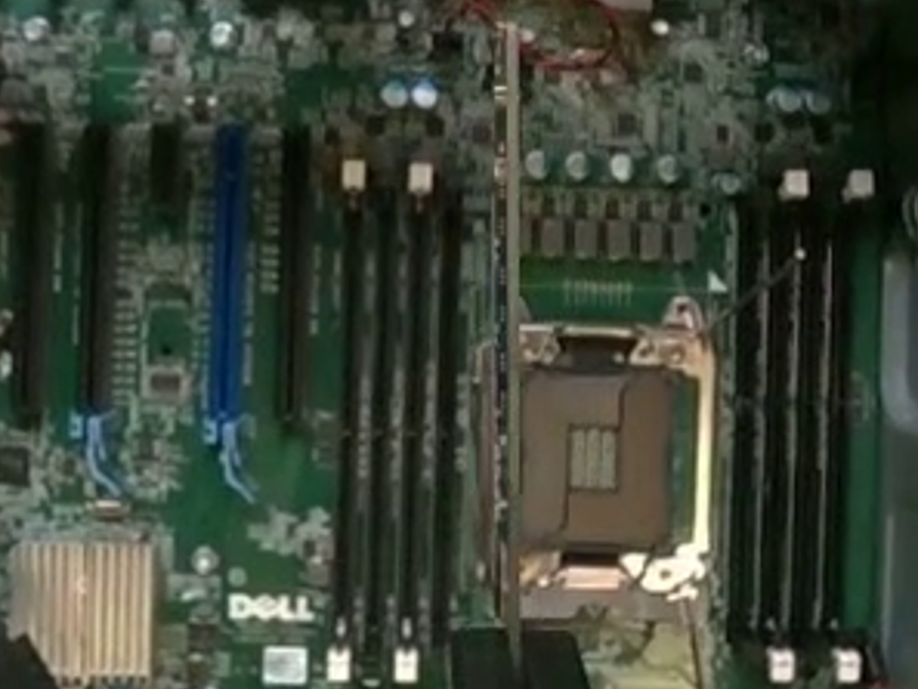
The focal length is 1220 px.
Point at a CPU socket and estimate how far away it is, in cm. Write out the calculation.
Position in the image: (616, 483)
Opposite edges: (614, 599), (618, 330)
Size in pixels = sqrt((618 - 614)^2 + (599 - 330)^2) = 269 px
Actual size: about 8.4 cm
Distance = focal length * actual size / size in pixels = 1220 * 8.4 / 269 = 38.1 cm
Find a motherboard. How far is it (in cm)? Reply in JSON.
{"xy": [190, 298], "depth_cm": 38.5}
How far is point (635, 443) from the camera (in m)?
0.39
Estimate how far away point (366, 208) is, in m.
0.38
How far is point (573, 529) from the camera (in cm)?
38.3
